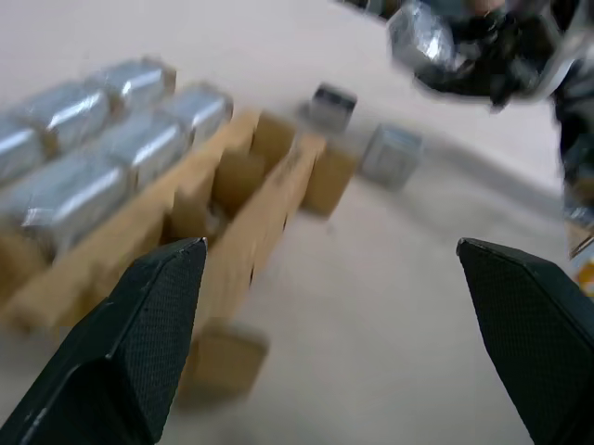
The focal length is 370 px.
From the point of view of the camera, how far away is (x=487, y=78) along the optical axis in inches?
11.25

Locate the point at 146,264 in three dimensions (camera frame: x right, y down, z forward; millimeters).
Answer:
(-32, 9, 76)

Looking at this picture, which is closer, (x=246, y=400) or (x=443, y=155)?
(x=246, y=400)

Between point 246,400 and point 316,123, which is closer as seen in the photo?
point 246,400

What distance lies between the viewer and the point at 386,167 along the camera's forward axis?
295 millimetres

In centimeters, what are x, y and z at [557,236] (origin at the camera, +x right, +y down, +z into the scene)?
(21.7, 1.2, 31.0)

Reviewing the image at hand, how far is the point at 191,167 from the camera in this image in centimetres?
18.4

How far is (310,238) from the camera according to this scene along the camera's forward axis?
0.728ft

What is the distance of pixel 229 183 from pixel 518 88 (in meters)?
0.23

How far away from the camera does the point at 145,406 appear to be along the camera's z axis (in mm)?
62

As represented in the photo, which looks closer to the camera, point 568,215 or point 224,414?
point 224,414

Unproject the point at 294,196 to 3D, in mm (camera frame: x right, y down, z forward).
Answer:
(-3, -15, 206)

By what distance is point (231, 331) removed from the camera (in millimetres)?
130

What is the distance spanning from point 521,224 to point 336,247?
0.18 meters

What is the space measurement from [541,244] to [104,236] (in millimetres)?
310

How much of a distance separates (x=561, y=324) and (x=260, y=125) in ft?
0.67

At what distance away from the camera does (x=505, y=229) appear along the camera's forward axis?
0.962 ft

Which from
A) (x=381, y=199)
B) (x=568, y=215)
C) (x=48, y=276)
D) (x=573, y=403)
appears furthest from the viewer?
(x=568, y=215)

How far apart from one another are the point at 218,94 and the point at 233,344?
0.524 ft

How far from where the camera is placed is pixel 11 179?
0.15 m

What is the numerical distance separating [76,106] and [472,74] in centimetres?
27.7

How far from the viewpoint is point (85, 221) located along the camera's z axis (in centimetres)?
14.1

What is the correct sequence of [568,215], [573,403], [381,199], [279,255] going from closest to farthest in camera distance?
[573,403]
[279,255]
[381,199]
[568,215]
